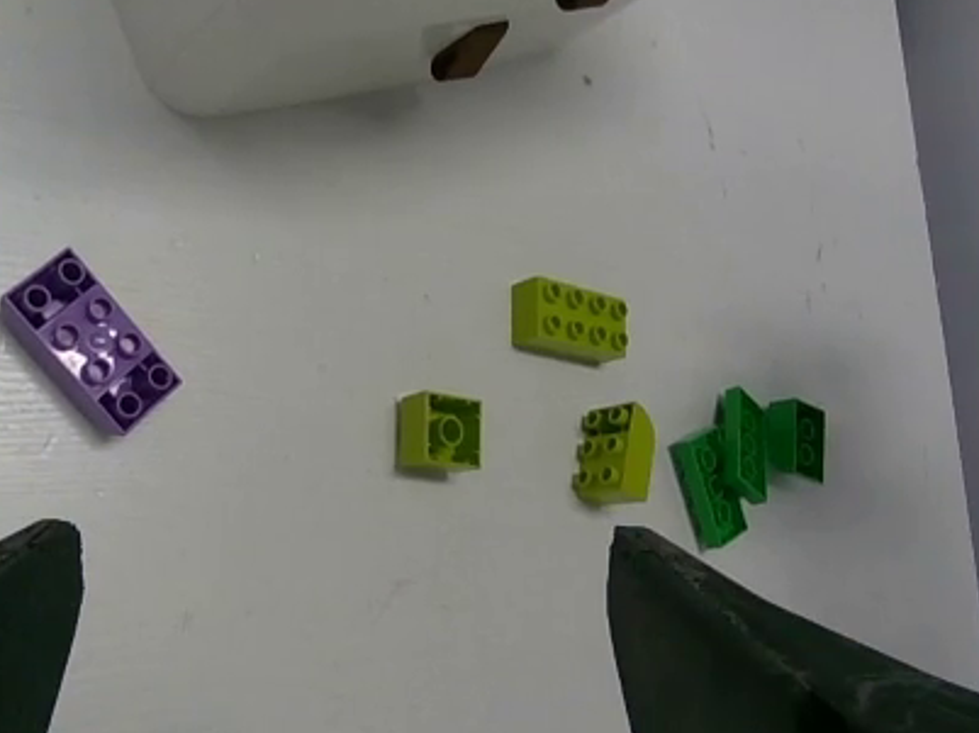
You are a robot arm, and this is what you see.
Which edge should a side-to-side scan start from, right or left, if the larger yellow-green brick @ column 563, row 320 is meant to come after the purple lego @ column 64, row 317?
Left.

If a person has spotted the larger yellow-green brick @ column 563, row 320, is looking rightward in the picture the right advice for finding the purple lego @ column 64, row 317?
No.

